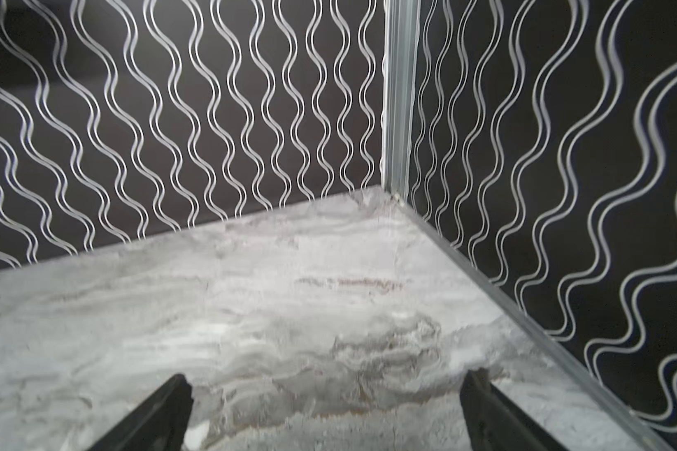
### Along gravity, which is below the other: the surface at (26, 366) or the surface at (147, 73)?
It's the surface at (26, 366).

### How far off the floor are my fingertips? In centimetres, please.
The drop is 13.6 cm.

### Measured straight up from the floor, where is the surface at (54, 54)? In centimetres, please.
It's 23.8 cm up.

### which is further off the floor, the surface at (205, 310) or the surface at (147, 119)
The surface at (147, 119) is higher.

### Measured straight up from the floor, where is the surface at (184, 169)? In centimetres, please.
It's 7.7 cm up.

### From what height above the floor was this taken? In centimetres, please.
The camera is at 23.1 cm.

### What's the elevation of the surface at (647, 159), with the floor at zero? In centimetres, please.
It's 14.6 cm up.

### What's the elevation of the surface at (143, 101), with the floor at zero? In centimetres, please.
It's 17.6 cm up.

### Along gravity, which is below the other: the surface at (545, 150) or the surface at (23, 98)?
The surface at (545, 150) is lower.

